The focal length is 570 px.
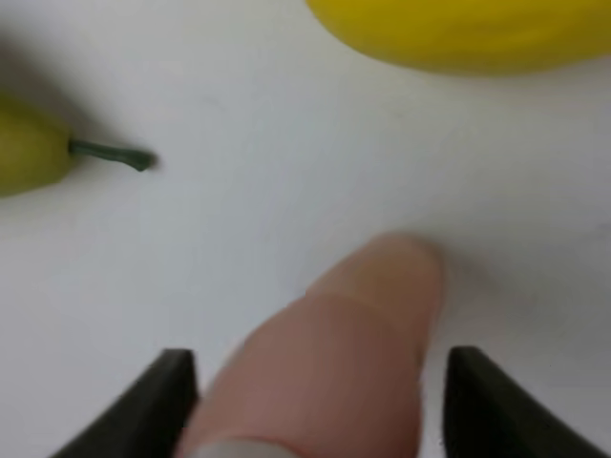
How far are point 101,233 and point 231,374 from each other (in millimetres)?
117

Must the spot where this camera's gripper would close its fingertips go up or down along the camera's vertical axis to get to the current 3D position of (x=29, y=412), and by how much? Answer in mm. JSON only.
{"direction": "down", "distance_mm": 32}

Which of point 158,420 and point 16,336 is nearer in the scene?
point 158,420

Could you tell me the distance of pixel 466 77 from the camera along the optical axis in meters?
0.15

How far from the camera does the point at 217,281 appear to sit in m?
0.18

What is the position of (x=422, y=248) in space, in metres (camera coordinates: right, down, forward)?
(0.032, 0.004, 0.156)

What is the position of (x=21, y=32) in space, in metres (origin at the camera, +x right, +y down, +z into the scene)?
(-0.090, -0.064, 0.184)

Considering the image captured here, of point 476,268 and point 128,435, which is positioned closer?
point 128,435

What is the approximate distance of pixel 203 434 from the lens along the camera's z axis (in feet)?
0.25

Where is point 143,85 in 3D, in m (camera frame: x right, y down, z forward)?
(-0.049, -0.045, 0.175)

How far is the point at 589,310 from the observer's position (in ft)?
0.49

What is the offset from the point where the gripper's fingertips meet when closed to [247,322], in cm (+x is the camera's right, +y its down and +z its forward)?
(-2.2, -0.4, 5.7)

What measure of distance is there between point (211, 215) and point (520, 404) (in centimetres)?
10.9

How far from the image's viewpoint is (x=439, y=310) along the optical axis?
156 mm

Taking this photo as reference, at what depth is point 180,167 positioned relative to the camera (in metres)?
0.18

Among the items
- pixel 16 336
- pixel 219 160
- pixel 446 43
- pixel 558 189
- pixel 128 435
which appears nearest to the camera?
pixel 128 435

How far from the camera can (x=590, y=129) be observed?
144mm

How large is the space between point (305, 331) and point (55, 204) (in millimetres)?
133

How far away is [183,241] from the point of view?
0.18 metres

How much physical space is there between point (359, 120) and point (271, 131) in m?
0.03

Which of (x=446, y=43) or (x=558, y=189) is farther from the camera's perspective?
(x=558, y=189)

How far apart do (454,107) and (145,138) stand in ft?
0.30

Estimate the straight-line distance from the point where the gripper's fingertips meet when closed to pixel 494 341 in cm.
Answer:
6.0

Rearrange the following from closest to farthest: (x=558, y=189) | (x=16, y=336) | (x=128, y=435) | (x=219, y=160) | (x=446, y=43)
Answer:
(x=128, y=435), (x=446, y=43), (x=558, y=189), (x=219, y=160), (x=16, y=336)

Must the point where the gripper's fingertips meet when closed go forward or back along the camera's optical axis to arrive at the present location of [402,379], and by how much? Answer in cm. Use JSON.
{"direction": "back", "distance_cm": 3.4}

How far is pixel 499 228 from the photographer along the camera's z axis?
0.15m

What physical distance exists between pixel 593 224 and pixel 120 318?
0.14 metres
